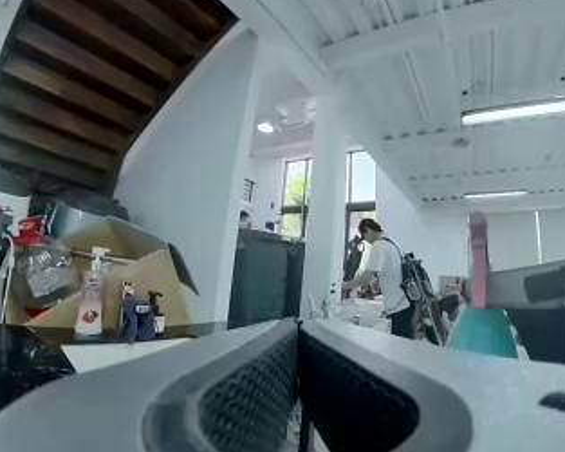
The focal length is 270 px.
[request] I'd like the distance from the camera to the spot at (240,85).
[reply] The spot at (240,85) has a depth from the camera of 5 ft.
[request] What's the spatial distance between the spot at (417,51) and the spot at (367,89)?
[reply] The direct distance between the spot at (417,51) and the spot at (367,89) works out to 2 ft.
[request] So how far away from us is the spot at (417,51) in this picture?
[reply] Along the camera's viewing axis, the spot at (417,51) is 6 ft out.
